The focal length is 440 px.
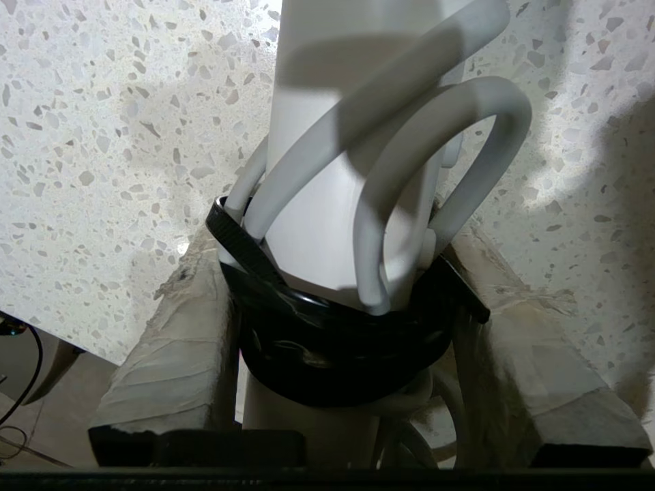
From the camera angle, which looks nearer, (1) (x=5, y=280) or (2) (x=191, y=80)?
(2) (x=191, y=80)

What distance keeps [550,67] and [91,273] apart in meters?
0.146

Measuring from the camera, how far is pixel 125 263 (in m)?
0.138

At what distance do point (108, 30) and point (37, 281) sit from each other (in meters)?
0.088

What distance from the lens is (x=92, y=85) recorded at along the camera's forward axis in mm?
116

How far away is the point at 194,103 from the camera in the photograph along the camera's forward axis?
0.116 meters

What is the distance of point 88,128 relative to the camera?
0.121 meters

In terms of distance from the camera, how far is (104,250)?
0.137 meters

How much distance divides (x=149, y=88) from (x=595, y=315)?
5.69 inches

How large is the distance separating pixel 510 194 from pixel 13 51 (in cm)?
14.1

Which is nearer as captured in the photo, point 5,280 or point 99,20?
point 99,20

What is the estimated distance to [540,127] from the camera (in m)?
0.114

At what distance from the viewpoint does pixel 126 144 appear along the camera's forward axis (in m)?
0.122

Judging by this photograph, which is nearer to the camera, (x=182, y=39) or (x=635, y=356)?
(x=182, y=39)

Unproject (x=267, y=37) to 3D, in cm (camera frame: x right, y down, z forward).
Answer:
(-1.5, -5.2, 10.8)

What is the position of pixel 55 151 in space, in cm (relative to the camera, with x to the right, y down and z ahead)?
(-8.1, -2.8, 12.4)

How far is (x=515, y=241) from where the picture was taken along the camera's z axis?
0.126 m

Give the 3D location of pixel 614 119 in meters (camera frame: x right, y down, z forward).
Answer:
(0.071, -0.031, 0.110)

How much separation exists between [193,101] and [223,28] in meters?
0.020

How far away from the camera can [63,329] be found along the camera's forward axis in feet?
0.500

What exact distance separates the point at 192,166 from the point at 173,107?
1.7 centimetres
